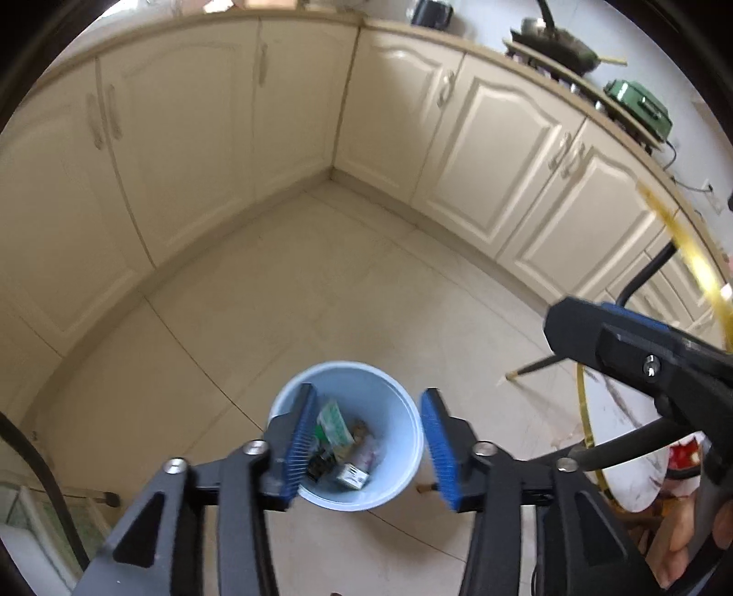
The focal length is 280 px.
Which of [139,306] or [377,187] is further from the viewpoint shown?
[377,187]

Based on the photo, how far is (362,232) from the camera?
1.11 metres

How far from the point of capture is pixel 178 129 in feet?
1.62

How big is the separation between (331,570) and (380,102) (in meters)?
1.50

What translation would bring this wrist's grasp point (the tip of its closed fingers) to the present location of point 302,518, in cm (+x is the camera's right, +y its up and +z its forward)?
(-15.9, -43.6, 44.8)

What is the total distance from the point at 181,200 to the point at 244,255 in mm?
315

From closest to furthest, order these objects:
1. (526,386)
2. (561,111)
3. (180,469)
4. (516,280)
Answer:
(180,469)
(561,111)
(526,386)
(516,280)

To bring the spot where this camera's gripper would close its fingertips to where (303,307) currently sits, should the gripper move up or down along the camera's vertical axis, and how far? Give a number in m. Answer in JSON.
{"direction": "up", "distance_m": 0.080}

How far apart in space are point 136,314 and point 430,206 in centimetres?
117.1

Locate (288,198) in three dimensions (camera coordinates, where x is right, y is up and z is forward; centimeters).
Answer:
(-33.5, 52.1, 112.6)

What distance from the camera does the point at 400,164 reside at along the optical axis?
1059 millimetres

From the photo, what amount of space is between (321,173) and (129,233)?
87.2 centimetres

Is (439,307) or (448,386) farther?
(439,307)

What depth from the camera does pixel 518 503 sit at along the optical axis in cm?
5.7

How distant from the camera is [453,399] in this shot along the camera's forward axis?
82.8 centimetres

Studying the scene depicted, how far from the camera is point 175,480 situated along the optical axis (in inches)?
2.38

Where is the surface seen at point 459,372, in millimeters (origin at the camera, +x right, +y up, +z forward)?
(284, -156, 879)

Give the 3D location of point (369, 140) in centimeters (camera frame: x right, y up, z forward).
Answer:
(0.4, 75.4, 105.0)

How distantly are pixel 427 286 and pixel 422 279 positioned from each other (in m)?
0.03

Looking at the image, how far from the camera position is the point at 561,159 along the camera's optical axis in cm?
66.1

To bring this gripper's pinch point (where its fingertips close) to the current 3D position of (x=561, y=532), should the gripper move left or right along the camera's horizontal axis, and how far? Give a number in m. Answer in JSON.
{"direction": "right", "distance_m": 0.050}

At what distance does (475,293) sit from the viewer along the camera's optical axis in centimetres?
107.1

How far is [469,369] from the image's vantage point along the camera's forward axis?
89.3cm

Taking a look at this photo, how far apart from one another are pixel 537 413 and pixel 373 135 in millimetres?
1226

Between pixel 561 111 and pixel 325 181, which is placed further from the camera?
pixel 325 181

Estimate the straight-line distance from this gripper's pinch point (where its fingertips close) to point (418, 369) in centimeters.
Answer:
74.7

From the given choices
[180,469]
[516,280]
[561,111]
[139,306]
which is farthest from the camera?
[516,280]
